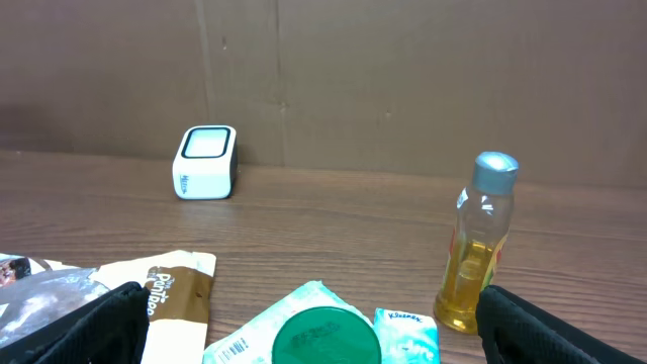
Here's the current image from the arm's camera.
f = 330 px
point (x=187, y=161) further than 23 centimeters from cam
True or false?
True

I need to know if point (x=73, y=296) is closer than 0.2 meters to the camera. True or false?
False

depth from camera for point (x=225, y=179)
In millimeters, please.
517 millimeters

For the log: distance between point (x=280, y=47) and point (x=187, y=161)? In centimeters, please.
24.8 centimeters

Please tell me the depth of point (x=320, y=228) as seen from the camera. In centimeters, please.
45.8 centimeters

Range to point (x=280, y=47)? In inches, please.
22.2 inches

